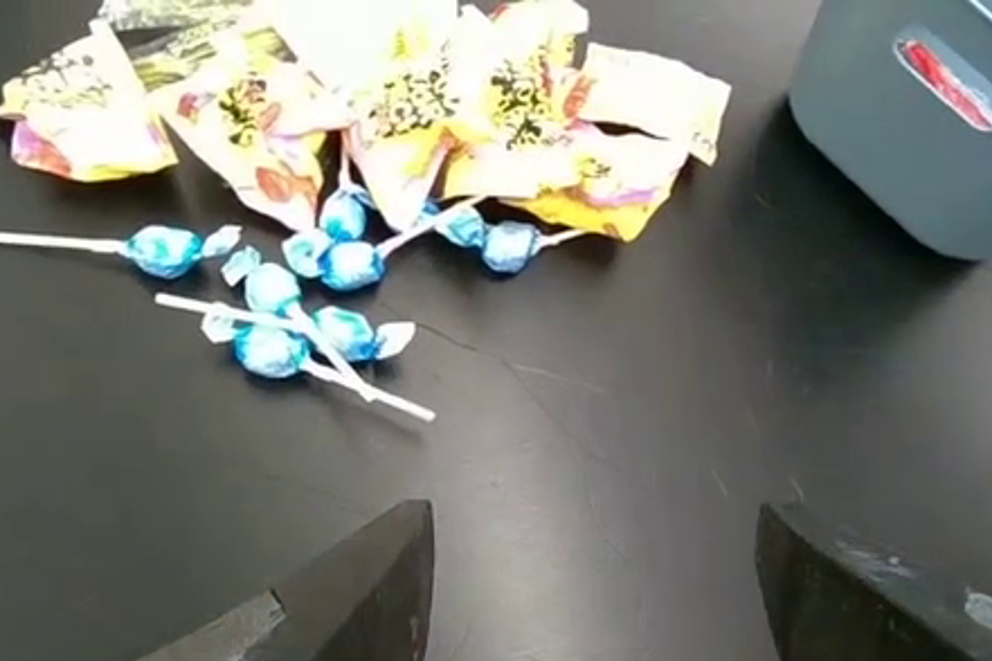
Q: gripper aperture needed for the yellow packet at (x=88, y=138) (inches)?
A: 2.1 inches.
Q: Distance of the yellow packet at (x=88, y=138) from the lens (inches)?
A: 10.8 inches.
Q: Range to the lollipop at (x=163, y=248) (inches)?
A: 10.9 inches.
Q: how far between the yellow packet at (x=88, y=138) and the lollipop at (x=163, y=248)
I need it in inches.
A: 2.0 inches.
